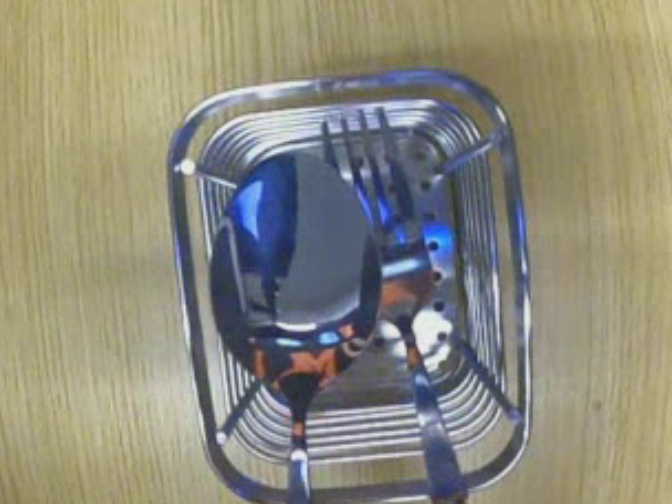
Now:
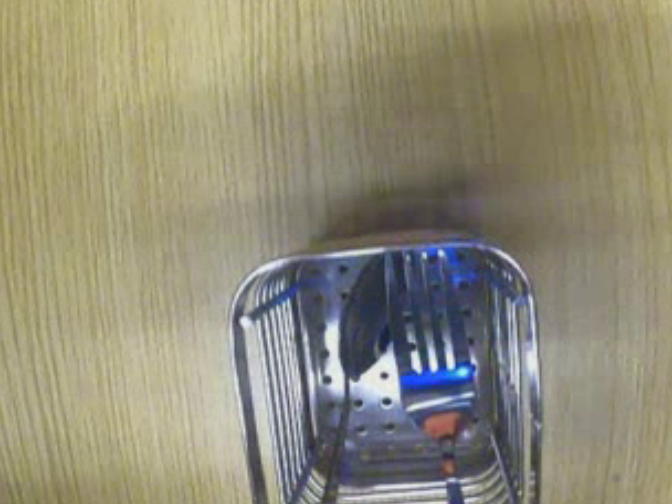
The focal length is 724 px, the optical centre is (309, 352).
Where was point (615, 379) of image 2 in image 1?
[592, 289]
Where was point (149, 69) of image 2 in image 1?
out of view
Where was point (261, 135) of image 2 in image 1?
[211, 45]
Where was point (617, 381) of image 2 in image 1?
[594, 292]
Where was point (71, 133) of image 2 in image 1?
[14, 51]
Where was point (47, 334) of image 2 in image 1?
out of view
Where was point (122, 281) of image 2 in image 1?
[58, 201]
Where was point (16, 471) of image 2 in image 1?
out of view
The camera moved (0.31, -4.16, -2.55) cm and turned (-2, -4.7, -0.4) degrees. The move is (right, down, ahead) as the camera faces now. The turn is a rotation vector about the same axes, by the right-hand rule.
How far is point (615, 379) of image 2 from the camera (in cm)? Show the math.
In image 1: (592, 289)
Lens distortion: too large to triangulate
Depth ≈ 25.8 cm
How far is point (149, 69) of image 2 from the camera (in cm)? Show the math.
In image 1: out of view, so can't triangulate
Depth ≈ 26.2 cm
